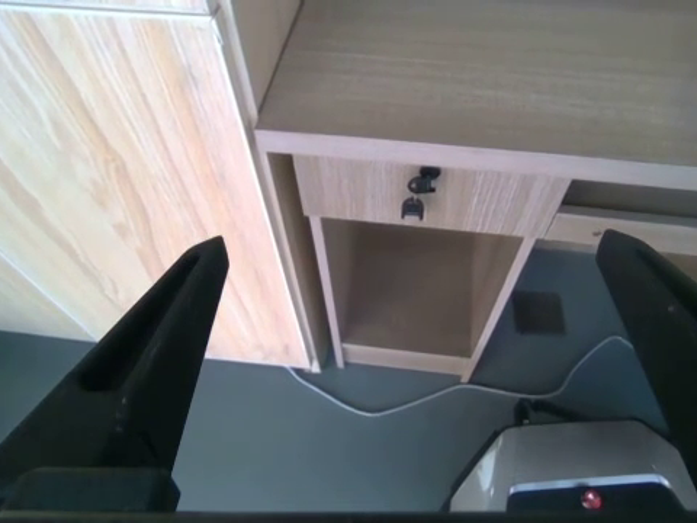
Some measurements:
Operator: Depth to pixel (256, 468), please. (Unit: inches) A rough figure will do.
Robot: 38in.
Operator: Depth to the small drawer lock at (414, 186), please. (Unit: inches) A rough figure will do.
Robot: 20in.
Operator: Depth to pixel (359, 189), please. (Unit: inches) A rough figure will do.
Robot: 21in.
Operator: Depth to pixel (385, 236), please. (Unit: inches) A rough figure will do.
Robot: 44in.
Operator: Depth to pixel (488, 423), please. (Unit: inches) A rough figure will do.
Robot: 40in.
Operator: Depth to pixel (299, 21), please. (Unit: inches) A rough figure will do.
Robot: 23in.
